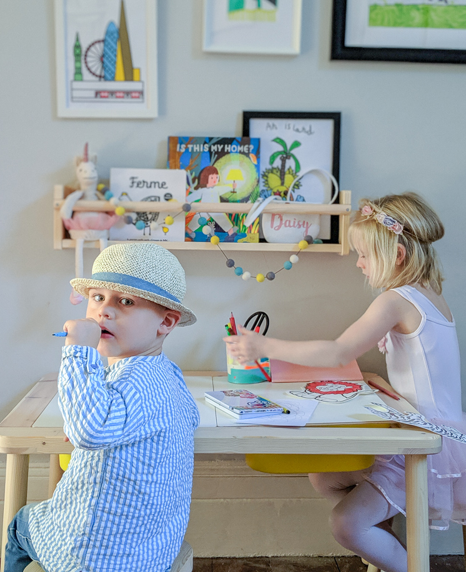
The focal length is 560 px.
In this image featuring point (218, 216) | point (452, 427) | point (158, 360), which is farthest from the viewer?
point (218, 216)

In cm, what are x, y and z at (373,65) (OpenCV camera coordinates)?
(41, -64, 164)

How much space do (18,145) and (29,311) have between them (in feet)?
1.59

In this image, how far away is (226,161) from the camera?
5.27 feet

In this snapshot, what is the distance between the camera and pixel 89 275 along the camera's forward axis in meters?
1.65

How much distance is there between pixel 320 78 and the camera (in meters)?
1.64

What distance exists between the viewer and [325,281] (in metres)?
1.70

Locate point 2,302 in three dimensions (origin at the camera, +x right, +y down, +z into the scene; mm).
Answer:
(-682, 49, 1660)

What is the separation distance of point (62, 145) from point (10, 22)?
36 centimetres

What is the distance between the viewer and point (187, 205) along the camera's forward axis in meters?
1.52

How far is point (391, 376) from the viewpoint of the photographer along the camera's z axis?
1.53 metres

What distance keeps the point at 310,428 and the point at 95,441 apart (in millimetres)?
503

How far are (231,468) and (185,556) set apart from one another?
641 millimetres

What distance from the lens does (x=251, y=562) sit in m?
1.69

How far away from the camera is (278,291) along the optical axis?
1696mm

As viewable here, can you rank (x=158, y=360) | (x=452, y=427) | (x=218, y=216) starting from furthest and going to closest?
(x=218, y=216)
(x=452, y=427)
(x=158, y=360)

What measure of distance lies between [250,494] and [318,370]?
18.4 inches

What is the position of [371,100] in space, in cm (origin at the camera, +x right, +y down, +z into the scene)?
(41, -55, 165)

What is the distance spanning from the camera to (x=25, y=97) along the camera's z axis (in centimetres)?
160

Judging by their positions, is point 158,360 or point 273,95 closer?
point 158,360

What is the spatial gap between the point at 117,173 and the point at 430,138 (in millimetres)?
927

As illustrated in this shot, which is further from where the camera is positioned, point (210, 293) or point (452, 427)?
point (210, 293)
